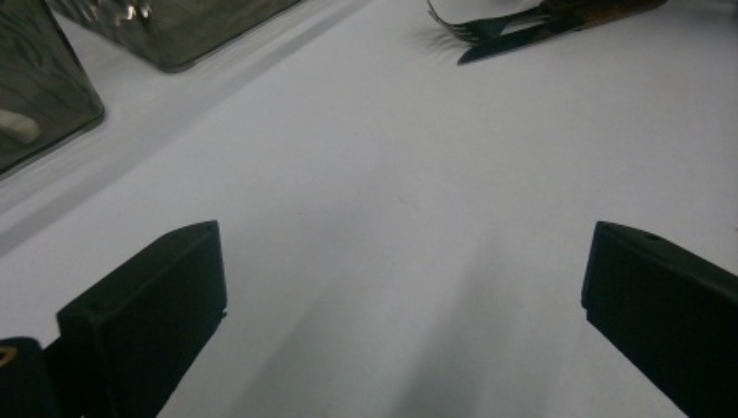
1. Estimate how far pixel (425,310) lies from pixel (157,206) in the physical scene.
A: 18.4 centimeters
B: 10.9 centimeters
B
2. In this picture, how far from the camera is pixel (267,42)?
A: 4.9 centimeters
B: 10.3 centimeters
C: 21.5 centimeters
C
3. What depth does the camera see pixel (425,310) at?
A: 13.2 centimeters
B: 8.1 centimeters
C: 21.6 centimeters
A
